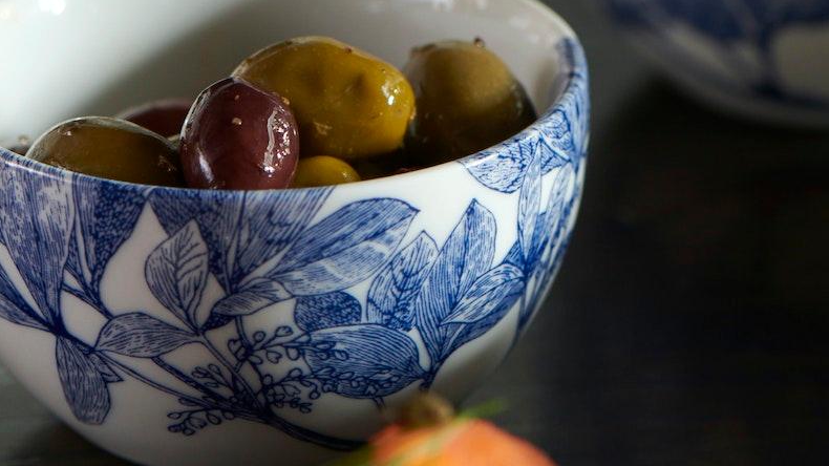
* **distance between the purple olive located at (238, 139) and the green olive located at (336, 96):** 3 centimetres
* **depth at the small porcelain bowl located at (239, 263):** 35 centimetres
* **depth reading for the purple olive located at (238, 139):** 37 centimetres
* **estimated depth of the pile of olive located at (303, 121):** 39 centimetres
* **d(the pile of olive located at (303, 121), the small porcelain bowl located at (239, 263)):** 5 centimetres
